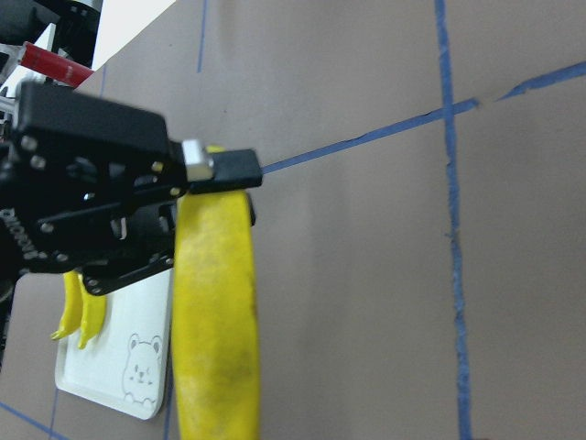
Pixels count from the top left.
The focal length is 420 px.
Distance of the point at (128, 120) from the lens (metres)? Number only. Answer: 0.183
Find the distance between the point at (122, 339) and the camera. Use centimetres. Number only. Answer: 68.0
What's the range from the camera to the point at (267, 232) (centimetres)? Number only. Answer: 49.5
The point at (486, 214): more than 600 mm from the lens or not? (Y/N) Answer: N
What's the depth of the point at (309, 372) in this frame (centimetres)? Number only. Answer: 41.6
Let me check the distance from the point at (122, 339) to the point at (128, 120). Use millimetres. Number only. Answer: 587
